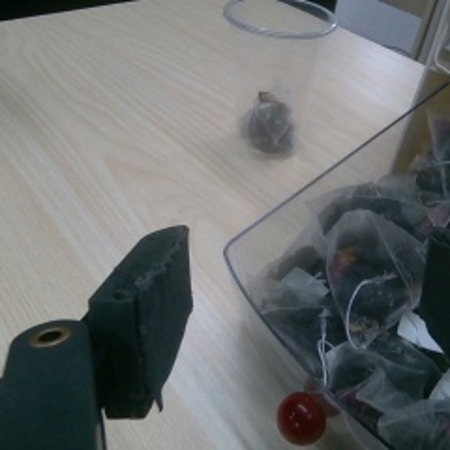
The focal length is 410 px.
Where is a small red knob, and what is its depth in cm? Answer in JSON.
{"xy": [300, 417], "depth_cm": 14.0}
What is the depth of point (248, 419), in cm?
17.2
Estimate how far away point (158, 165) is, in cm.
28.5
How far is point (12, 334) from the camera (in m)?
0.19
